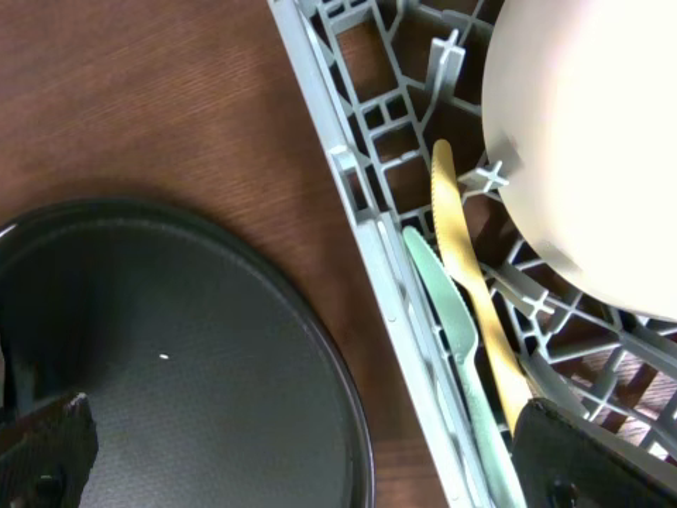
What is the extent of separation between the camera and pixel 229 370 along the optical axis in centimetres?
31.0

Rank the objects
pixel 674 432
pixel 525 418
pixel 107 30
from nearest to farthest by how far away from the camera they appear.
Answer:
pixel 525 418
pixel 674 432
pixel 107 30

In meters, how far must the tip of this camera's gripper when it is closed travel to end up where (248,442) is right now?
0.245

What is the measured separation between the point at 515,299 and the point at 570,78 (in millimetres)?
96

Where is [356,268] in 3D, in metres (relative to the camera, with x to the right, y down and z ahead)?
(0.011, 0.009, 0.291)

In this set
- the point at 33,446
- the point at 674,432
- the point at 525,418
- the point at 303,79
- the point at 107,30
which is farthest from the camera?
the point at 107,30

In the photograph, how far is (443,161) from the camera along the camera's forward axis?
0.819 feet

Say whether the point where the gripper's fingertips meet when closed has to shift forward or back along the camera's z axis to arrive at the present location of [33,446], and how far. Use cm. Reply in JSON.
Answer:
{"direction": "back", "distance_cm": 2.4}

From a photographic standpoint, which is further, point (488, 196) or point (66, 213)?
point (66, 213)

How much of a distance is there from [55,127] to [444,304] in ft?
0.974

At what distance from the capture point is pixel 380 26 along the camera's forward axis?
0.256 meters

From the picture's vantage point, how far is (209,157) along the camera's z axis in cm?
30.0

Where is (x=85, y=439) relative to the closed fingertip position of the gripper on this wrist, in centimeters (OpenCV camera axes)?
(-4.4, 0.3, -0.6)

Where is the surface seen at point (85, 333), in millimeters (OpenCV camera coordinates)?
(-188, 59, 326)

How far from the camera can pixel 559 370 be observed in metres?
0.265

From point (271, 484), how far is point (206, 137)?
242 millimetres

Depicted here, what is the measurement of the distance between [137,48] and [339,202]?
17.5cm

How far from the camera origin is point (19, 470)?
0.067m

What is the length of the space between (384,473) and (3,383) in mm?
302

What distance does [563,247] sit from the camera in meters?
0.196

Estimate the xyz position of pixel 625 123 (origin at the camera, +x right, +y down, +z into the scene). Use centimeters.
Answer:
(9.9, -4.5, 16.5)

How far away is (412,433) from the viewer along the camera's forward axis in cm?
29.7

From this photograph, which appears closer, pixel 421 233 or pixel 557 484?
pixel 557 484

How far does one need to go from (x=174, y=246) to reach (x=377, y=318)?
145 mm

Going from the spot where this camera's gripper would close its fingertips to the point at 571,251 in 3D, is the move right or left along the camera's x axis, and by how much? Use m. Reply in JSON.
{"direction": "right", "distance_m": 0.102}

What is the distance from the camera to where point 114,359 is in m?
0.324

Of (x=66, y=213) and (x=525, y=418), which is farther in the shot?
(x=66, y=213)
